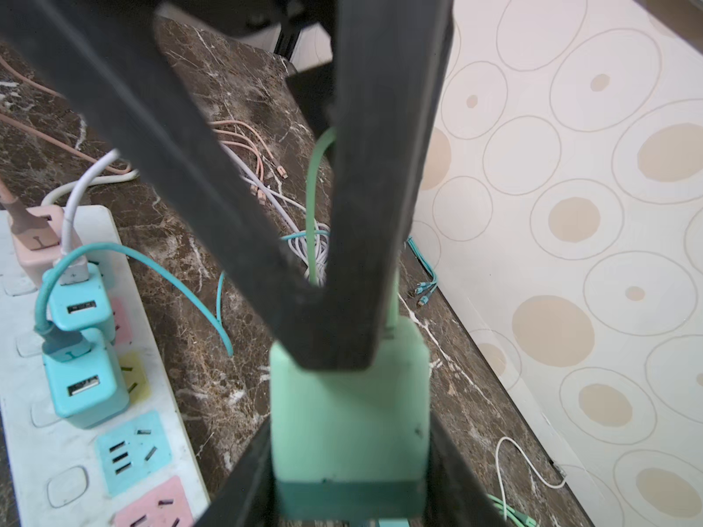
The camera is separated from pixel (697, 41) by 30 centimeters.
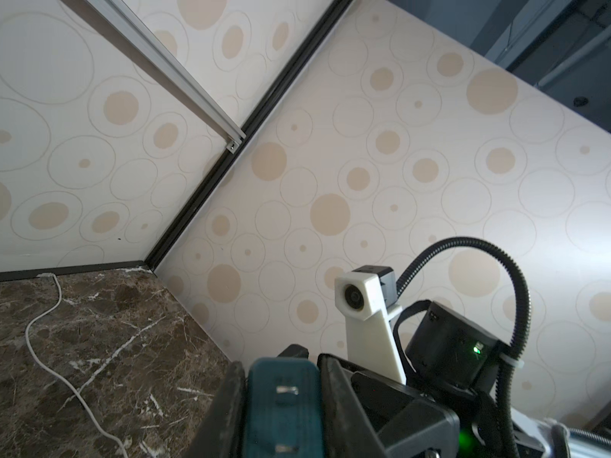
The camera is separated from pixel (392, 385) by 19 centimeters.
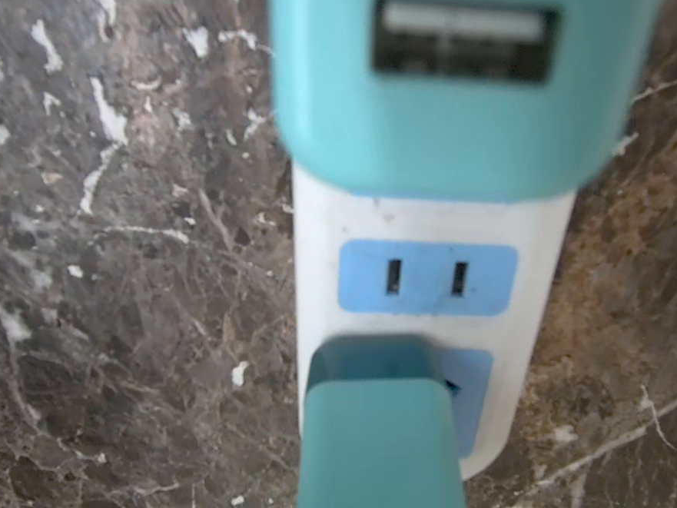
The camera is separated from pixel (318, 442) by 8 centimeters.
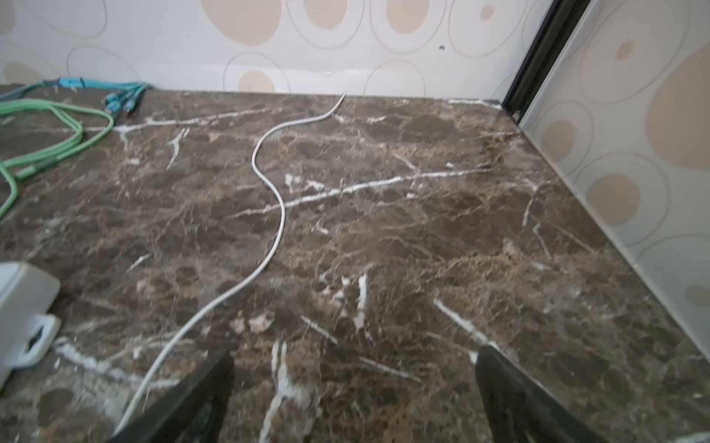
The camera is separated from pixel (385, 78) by 40 centimeters.
